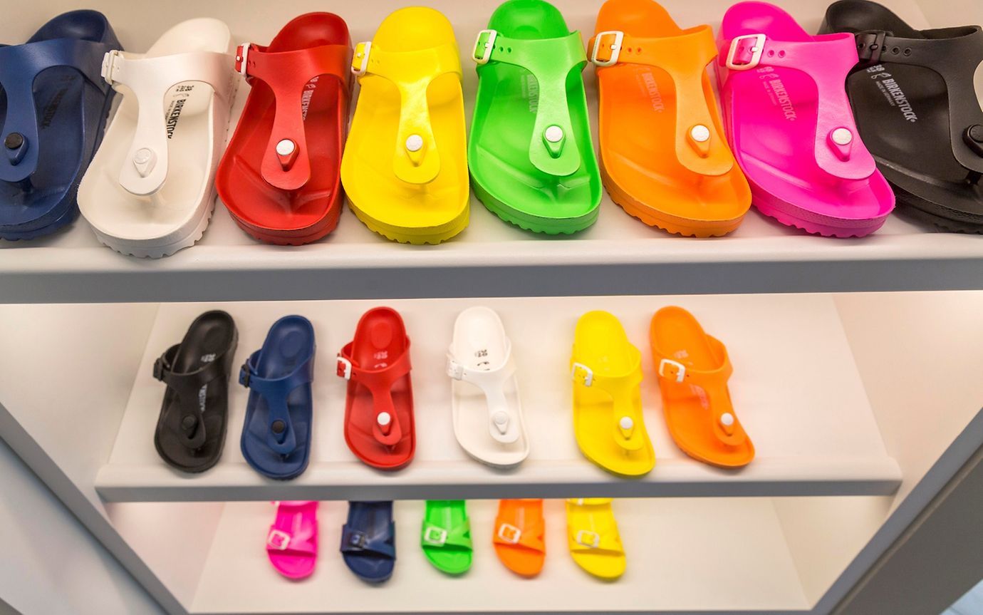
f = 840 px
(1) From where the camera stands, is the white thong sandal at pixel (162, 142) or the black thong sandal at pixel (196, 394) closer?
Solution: white thong sandal
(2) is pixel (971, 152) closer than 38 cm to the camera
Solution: No
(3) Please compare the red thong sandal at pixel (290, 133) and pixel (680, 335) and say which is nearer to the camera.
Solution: red thong sandal at pixel (290, 133)
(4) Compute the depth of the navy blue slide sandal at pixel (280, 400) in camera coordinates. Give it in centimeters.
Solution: 91.8
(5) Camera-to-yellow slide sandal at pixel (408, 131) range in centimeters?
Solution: 73.8
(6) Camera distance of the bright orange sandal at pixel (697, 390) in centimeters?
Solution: 97.4
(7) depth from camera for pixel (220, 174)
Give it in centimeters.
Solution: 75.7
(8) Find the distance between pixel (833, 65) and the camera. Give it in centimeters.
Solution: 75.0
